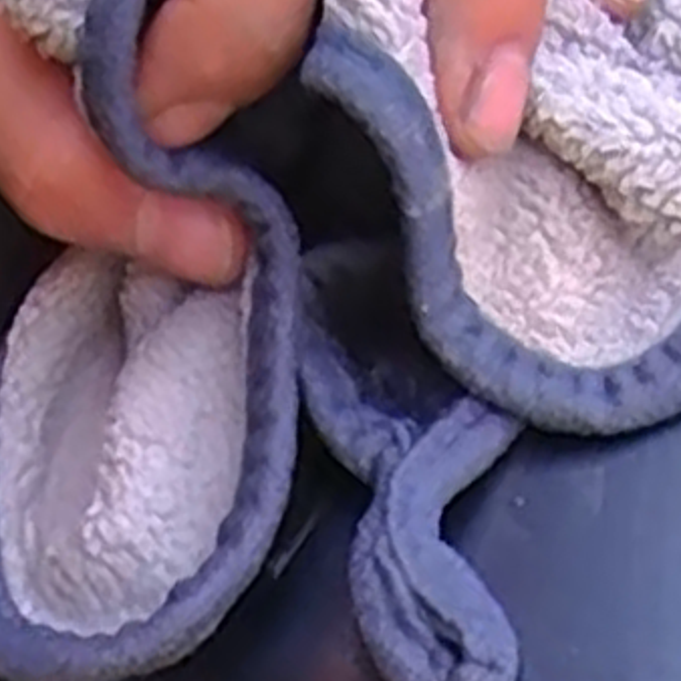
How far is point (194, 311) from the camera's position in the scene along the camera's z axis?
20.9cm

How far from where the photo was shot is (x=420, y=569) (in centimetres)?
17.2

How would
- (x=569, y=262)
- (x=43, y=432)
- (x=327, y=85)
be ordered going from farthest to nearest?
(x=43, y=432) → (x=569, y=262) → (x=327, y=85)

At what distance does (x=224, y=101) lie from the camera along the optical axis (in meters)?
0.187

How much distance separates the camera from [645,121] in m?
0.188

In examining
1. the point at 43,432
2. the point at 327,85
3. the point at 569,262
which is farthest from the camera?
the point at 43,432

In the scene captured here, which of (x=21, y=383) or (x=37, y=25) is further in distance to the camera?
(x=21, y=383)

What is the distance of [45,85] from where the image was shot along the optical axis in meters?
0.199

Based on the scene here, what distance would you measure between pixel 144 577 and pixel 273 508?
24 millimetres

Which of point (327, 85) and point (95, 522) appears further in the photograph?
point (95, 522)

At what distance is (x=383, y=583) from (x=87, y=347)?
0.081 metres

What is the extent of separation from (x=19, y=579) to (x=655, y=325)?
99mm

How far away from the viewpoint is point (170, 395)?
0.659 feet

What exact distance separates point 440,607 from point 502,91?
0.071 metres

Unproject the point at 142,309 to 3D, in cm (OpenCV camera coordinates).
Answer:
(-3.2, -0.5, 22.0)

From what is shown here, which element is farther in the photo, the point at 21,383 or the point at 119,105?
the point at 21,383

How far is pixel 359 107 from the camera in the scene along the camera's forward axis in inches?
6.70

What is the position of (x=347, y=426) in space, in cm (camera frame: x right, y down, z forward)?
(0.1, 1.2, 18.9)

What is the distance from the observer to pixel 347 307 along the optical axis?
202 mm

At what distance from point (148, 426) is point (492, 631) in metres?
0.060

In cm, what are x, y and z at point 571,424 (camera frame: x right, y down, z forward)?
(3.2, 1.2, 18.6)

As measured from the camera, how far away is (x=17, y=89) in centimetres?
20.2
